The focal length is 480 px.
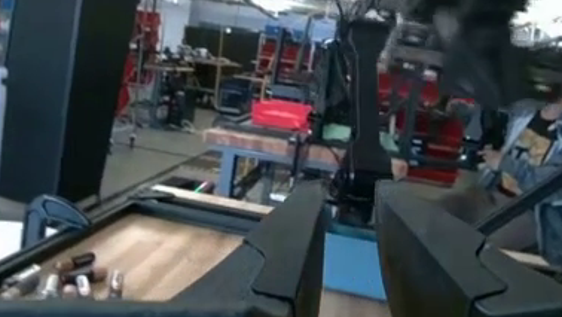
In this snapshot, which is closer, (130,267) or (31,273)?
(31,273)

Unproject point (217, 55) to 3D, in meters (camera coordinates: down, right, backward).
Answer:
(-1.210, -0.733, -5.639)

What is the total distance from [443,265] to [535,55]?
0.462m

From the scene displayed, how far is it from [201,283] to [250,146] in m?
1.822

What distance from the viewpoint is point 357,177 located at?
0.726 metres

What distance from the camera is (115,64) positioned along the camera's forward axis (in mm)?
3468

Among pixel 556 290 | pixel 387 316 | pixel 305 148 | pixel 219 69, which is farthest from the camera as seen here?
pixel 219 69

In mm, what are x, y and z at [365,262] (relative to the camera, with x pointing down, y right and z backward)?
(133, 110, -629)

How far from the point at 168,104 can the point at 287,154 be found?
4.351m

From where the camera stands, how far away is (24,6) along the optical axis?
306.6 centimetres

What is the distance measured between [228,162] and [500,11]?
153.7 centimetres

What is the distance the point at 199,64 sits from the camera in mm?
5744

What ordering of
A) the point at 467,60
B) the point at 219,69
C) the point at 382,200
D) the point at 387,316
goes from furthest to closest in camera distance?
1. the point at 219,69
2. the point at 387,316
3. the point at 467,60
4. the point at 382,200

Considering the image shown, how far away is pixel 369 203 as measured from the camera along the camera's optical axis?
0.749 meters

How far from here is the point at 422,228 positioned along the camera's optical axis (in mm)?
80

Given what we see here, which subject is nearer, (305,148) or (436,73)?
(436,73)

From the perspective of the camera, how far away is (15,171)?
3273 mm

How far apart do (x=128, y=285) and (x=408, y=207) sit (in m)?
0.556

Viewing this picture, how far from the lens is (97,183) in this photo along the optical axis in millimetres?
3652

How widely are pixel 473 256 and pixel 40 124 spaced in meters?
3.482

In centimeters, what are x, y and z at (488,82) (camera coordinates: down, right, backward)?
(-6.8, 18.7, -41.9)

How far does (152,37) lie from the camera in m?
5.543

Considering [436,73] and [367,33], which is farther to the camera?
[367,33]
